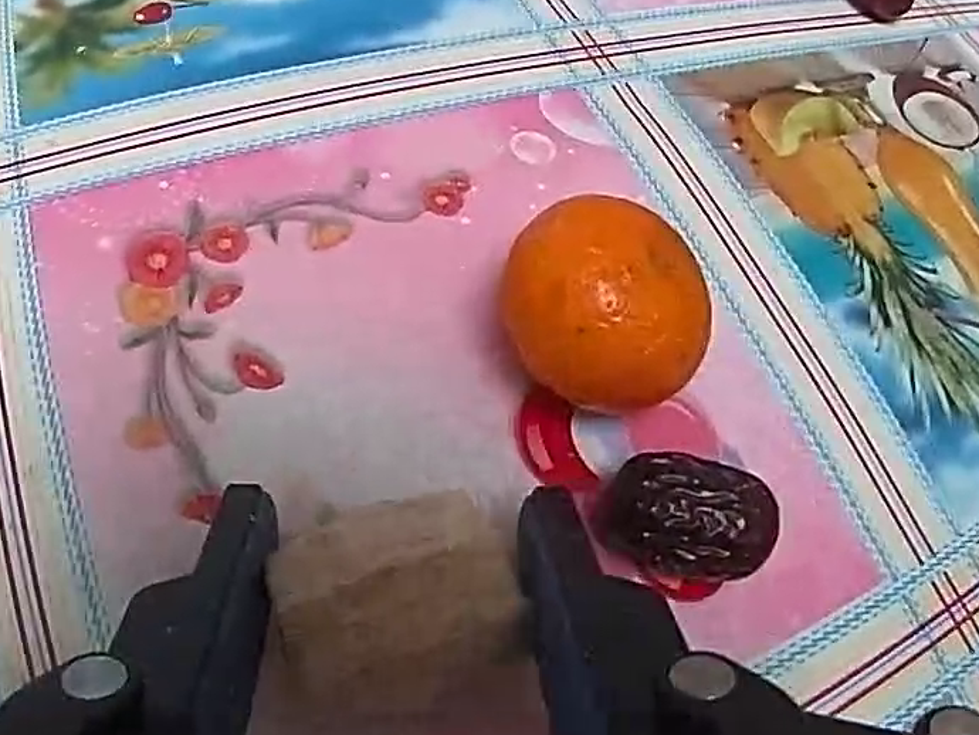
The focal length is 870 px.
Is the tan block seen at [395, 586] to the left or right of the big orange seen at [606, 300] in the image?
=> left
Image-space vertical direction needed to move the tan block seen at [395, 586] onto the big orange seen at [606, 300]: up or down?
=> up
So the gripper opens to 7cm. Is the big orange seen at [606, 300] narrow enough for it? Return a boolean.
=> true
